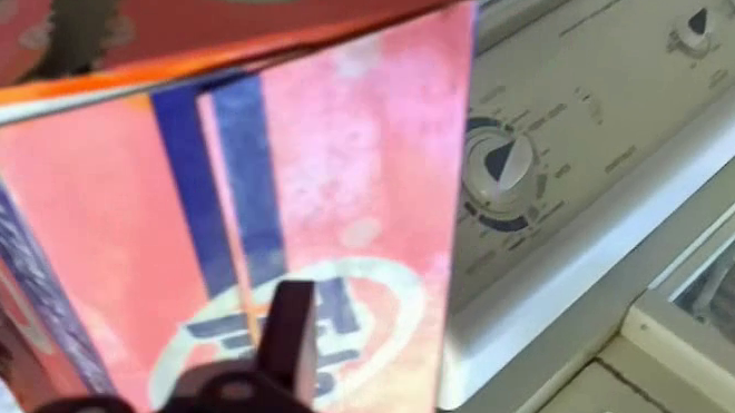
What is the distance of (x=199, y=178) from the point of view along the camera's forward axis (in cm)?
17.3

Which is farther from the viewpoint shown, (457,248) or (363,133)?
(457,248)

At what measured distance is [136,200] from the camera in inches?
6.72

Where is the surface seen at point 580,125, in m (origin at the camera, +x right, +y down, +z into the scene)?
(0.176, -0.067, 0.672)

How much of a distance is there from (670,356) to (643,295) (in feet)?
0.231

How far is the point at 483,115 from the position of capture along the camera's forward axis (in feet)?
2.073

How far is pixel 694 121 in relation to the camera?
73.1 centimetres

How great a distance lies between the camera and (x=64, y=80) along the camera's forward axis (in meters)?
0.146

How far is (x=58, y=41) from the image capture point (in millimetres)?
154

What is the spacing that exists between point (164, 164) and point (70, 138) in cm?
2.0

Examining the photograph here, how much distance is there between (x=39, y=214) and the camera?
16.1cm

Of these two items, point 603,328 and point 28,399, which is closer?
point 28,399

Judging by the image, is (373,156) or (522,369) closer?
(373,156)

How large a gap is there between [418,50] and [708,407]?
2.592 feet

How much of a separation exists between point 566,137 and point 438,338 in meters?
0.442

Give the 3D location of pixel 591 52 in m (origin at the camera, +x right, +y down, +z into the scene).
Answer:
(0.194, -0.133, 0.706)

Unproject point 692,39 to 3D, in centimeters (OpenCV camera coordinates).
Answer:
(30.6, -15.8, 77.1)

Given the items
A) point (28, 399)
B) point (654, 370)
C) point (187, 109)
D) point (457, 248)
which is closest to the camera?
point (187, 109)

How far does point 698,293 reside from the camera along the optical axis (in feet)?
3.215

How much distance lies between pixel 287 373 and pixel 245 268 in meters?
0.076

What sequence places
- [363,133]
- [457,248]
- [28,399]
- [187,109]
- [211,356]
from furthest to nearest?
[457,248] → [28,399] → [211,356] → [363,133] → [187,109]

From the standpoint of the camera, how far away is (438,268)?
8.89 inches

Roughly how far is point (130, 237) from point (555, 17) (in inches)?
23.50
